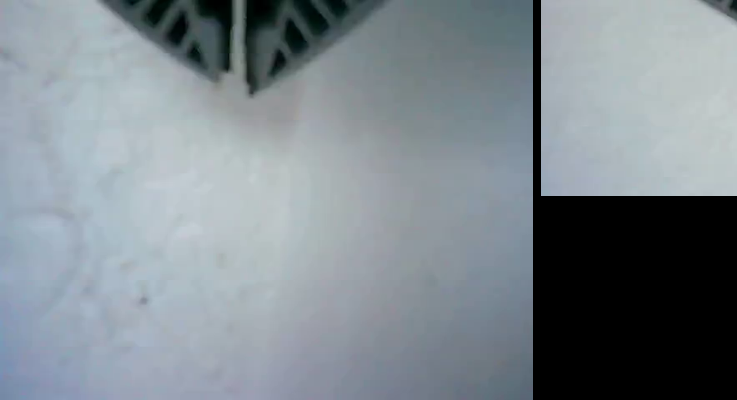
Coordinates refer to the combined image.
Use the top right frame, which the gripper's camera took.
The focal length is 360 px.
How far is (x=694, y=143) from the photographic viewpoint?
181mm

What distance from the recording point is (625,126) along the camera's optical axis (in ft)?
0.621

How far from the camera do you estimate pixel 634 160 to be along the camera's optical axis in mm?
181

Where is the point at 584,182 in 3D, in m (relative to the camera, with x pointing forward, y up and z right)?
(0.179, -0.042, -0.027)

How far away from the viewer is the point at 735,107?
0.187 m

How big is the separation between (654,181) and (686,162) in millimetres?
18

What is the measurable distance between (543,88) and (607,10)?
6.1 cm

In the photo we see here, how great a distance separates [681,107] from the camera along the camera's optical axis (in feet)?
0.625

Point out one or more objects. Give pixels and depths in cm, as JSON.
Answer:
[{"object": "white paper sheet", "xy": [648, 164], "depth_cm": 17.9}]

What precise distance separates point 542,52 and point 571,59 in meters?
0.018

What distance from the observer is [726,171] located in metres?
0.173

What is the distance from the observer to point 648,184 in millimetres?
175

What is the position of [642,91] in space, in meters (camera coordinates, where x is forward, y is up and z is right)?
(0.197, 0.003, 0.002)

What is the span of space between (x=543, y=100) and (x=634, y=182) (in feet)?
0.225

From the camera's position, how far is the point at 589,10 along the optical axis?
22.3 centimetres
